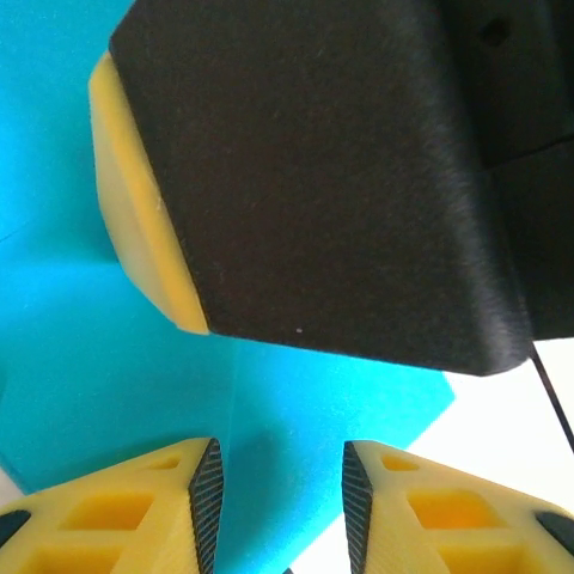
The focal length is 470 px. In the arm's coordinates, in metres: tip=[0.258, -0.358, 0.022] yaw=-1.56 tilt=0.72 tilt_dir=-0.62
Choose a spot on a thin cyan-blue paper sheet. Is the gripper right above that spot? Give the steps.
Thin cyan-blue paper sheet: at (20, 313)
Spot straight below the gripper: (254, 448)
Gap right in the picture ≈ -0.047 m
Gap up in the picture ≈ 0.030 m
Picture right, in the arm's axes = (cos(yaw), sin(yaw)) = (cos(-1.56), sin(-1.56)) = (0.011, -1.000)
Picture up, in the arm's axes = (-sin(yaw), cos(yaw)) = (1.000, 0.011)
Move = gap right × picture right + gap up × picture up = -0.047 × (0.011, -1.000) + 0.030 × (1.000, 0.011) = (0.029, 0.047) m
Target = tip + move = (0.258, -0.358) + (0.029, 0.047) = (0.287, -0.311) m
Distance to move = √(0.029² + 0.047²) = 0.055 m
Lined up (within 0.02 m)? 0.055 ≥ 0.02, so no
